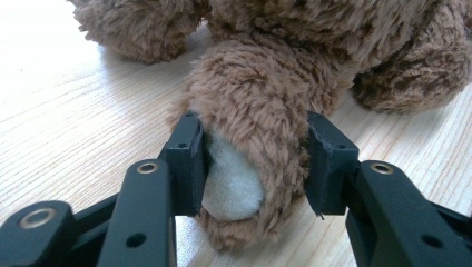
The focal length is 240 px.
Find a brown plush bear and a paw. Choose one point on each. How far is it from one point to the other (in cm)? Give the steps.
Brown plush bear: pixel (298, 50), depth ≈ 10.4 cm
Paw: pixel (235, 191), depth ≈ 8.5 cm
Offset in the image plane ≈ 6.3 cm
Depth offset = 10.4 − 8.5 = 1.9 cm
Distance = √(offset in the image plane² + depth offset²) = √(6.3² + 1.9²) = 6.6 cm
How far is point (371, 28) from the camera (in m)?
0.11
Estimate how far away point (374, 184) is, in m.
0.06
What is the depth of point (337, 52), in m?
0.11
